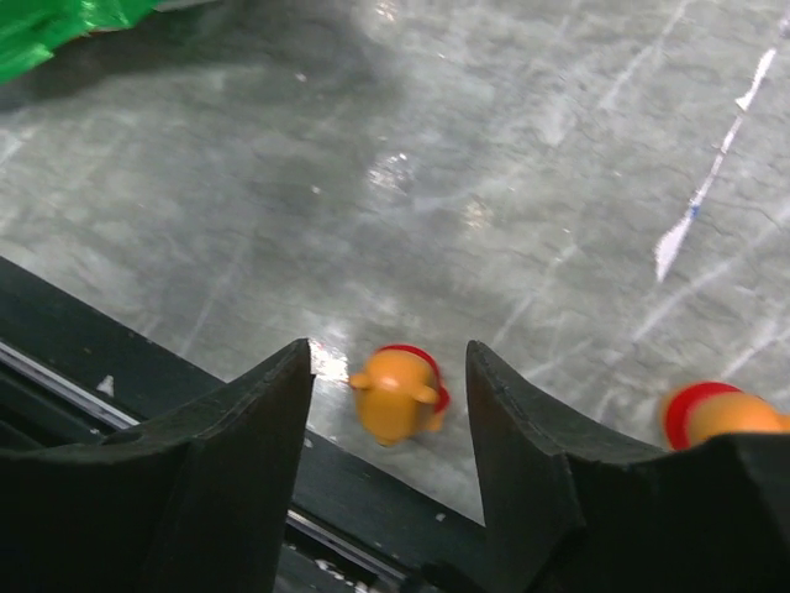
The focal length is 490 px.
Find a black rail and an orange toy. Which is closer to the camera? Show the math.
Black rail: pixel (149, 372), depth: about 19.0 cm
Orange toy: pixel (398, 394), depth: about 12.9 cm
Comparison: 12.9 < 19.0
Closer to the camera: orange toy
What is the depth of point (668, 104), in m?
0.167
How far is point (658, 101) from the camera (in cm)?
16.7
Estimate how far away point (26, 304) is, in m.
0.199
